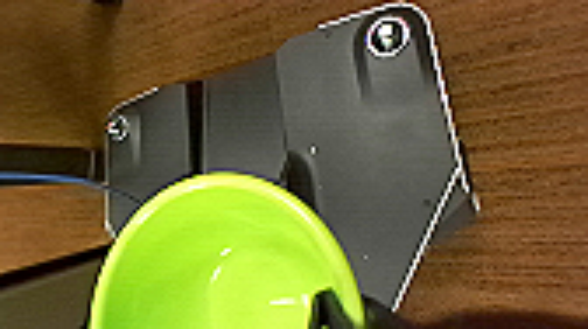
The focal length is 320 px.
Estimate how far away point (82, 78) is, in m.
1.02
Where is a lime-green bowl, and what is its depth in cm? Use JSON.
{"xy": [218, 257], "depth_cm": 16.9}
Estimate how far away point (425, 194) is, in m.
0.40
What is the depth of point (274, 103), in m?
0.55
